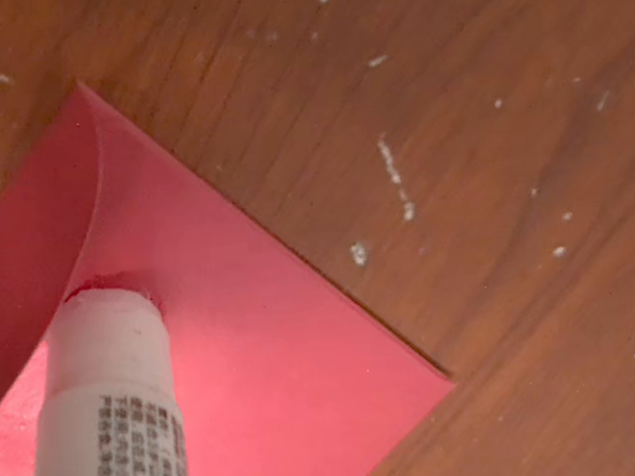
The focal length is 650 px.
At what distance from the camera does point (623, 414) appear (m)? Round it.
0.20
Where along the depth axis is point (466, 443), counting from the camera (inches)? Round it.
7
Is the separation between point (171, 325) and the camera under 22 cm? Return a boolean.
True
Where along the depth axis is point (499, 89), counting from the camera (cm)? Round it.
14
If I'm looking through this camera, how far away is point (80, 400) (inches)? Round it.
4
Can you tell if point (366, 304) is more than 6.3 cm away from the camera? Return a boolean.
True
